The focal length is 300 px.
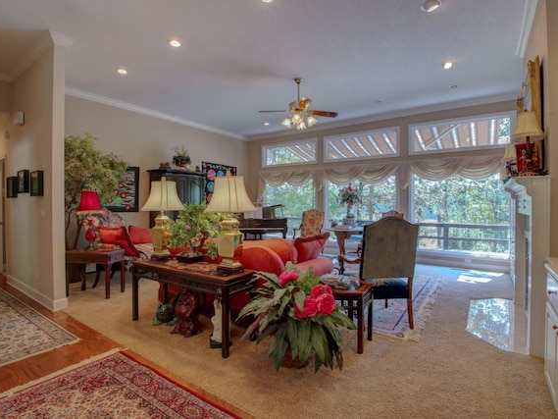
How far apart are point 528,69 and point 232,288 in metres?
3.51

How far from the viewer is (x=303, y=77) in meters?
4.55

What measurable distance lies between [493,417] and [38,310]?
4.43 meters

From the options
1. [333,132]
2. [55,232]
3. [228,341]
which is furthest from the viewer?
[333,132]

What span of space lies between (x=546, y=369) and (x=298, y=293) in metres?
1.75

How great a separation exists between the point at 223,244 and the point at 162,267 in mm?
726

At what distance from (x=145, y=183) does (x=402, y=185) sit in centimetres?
540

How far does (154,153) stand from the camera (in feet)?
20.9

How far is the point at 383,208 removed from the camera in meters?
6.77

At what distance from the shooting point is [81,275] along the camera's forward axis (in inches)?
181

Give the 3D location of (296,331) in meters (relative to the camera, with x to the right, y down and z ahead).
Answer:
(0.12, 0.85, 2.08)

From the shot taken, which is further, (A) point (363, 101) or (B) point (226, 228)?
(A) point (363, 101)

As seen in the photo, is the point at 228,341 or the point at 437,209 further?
the point at 437,209

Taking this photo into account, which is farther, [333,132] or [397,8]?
[333,132]

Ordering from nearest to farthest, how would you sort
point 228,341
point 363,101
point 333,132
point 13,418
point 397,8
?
point 13,418 < point 228,341 < point 397,8 < point 363,101 < point 333,132

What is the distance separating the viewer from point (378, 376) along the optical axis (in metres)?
2.15

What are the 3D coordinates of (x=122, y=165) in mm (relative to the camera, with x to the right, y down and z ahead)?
(-2588, -731, 4978)

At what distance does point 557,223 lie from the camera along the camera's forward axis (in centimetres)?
222

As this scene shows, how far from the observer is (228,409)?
1.81 m

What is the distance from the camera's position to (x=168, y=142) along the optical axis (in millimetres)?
6635

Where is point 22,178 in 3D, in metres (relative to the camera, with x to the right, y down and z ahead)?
(-3.37, -0.41, 3.98)

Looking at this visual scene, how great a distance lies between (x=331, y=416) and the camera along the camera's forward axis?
174 centimetres

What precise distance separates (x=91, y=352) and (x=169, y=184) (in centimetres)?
168
